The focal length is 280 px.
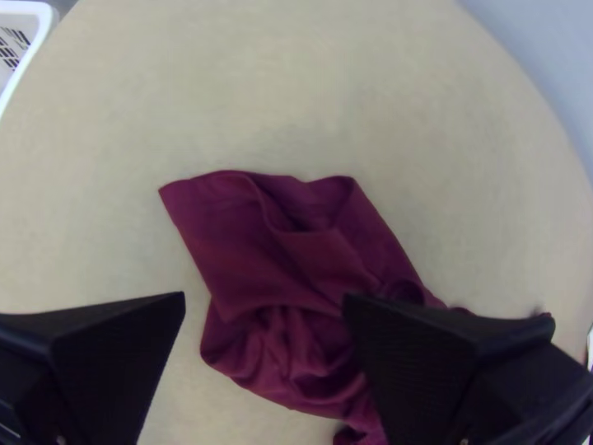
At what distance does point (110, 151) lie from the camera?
149 mm

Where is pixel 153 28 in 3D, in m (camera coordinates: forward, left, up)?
(0.152, 0.098, 0.143)

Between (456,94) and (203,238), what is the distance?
0.766 ft

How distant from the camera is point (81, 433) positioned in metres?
0.038

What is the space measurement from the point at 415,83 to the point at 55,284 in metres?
0.306

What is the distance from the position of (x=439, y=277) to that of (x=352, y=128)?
0.416 ft

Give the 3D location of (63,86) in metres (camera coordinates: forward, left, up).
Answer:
(0.138, 0.167, 0.104)

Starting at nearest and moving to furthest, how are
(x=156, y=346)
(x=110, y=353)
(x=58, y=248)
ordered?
1. (x=110, y=353)
2. (x=156, y=346)
3. (x=58, y=248)

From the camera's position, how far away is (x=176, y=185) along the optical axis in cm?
14.5

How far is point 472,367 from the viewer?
0.145 ft

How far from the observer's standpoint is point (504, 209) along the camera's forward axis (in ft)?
0.702

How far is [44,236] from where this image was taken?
0.452 feet

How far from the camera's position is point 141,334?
0.229ft

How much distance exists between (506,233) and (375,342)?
0.715 feet

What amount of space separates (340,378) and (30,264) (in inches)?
8.91

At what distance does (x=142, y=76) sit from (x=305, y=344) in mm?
198

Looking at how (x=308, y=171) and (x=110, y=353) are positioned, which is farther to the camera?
(x=308, y=171)

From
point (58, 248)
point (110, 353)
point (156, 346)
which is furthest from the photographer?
point (58, 248)

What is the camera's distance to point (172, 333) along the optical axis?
93mm

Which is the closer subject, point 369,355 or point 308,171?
point 369,355

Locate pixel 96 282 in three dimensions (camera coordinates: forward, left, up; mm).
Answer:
(147, 127, -39)

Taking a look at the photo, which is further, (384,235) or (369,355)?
(384,235)

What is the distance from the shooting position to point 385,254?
0.171 m
